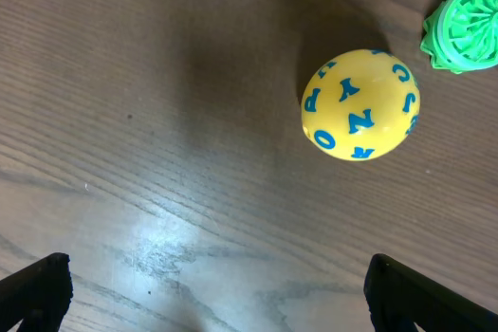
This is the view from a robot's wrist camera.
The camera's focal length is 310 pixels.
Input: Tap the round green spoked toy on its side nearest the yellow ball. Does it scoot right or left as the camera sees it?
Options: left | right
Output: right
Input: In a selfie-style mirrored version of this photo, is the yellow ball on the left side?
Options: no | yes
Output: yes
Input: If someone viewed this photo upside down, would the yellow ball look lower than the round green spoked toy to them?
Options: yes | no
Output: no
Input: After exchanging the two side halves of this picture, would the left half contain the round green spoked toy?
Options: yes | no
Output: yes
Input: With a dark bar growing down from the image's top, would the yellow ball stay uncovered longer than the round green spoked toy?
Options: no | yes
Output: yes
